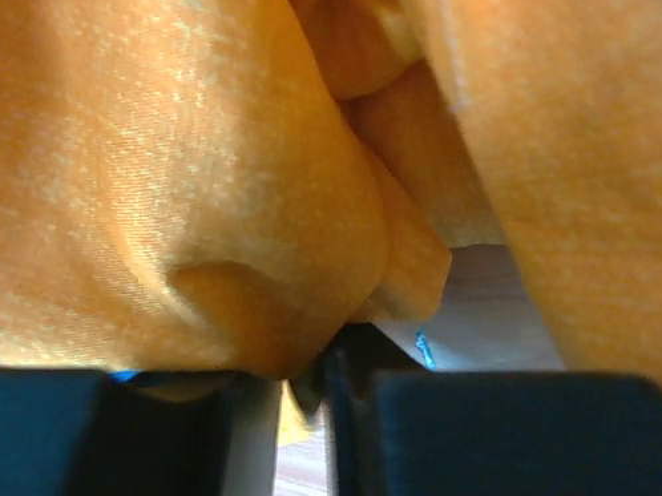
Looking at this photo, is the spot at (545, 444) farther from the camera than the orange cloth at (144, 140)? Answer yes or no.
No
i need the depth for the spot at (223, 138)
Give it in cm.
7.5 centimeters
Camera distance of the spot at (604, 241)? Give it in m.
0.081 meters
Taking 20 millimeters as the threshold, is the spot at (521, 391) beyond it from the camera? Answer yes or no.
Yes
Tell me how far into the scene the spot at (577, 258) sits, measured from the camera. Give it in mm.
83 millimeters
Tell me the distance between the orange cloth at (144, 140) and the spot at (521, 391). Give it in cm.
6.3 centimeters
